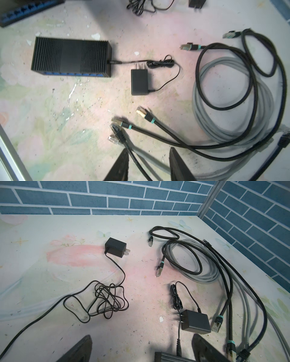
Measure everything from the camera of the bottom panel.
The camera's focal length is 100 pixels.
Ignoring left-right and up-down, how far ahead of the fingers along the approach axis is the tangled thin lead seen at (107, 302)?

To be level with the tangled thin lead seen at (107, 302), the gripper must still advance 4.3 inches.

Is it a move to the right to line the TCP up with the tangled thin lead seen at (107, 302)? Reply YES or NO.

NO

